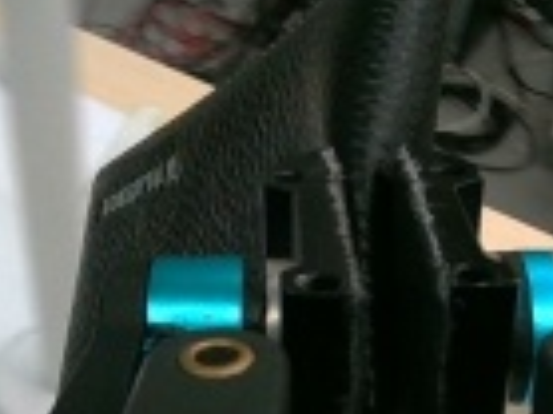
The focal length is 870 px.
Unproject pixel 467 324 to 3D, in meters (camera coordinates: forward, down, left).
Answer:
(0.086, 0.012, -0.019)

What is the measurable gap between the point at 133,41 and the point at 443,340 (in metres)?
1.661

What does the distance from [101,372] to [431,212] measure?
0.041 metres

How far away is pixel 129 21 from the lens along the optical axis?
176.5 cm

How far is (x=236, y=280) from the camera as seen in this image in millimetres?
91

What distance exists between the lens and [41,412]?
12.09 inches

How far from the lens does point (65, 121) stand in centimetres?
24.6

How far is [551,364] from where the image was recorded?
0.073m

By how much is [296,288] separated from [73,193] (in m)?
0.187

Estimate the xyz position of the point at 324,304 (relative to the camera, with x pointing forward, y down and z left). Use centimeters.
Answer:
(8.6, 1.0, -0.5)

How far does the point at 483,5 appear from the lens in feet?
5.871

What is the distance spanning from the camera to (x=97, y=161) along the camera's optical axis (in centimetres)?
44.1

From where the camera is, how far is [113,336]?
86mm

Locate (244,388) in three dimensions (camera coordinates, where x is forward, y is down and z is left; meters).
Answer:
(0.070, 0.015, 0.003)

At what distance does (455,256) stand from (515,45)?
6.165 feet

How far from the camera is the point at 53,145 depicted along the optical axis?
249mm
